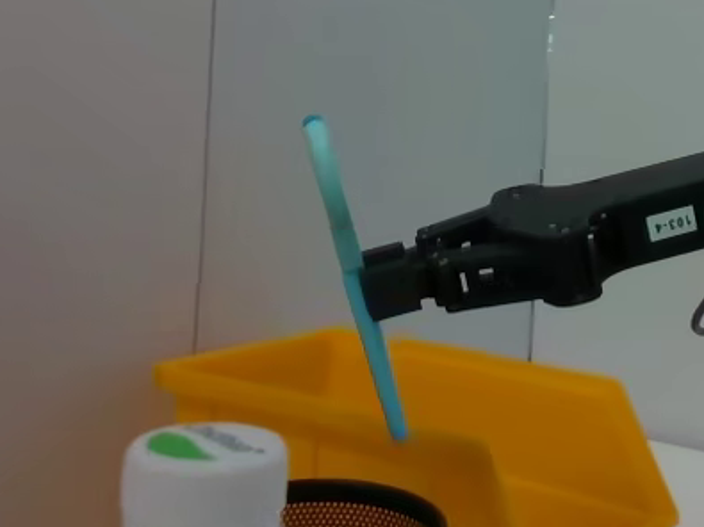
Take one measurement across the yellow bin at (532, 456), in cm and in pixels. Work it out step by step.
Actual size ≈ 24.3 cm
Edge pixels: (178, 402), (672, 502)
Size in the image = √((672 − 178)² + (502 − 402)²) = 504 px
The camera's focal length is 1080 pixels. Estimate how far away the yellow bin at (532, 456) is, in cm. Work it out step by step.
Distance from the camera = focal length × actual size / size in the image = 1080 × 24.3 / 504 = 52.1 cm
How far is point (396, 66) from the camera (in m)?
0.738
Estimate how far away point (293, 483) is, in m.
0.420
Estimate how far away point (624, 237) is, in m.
0.415
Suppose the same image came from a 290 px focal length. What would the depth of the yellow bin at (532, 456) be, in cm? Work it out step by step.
Distance from the camera = focal length × actual size / size in the image = 290 × 24.3 / 504 = 14.0 cm
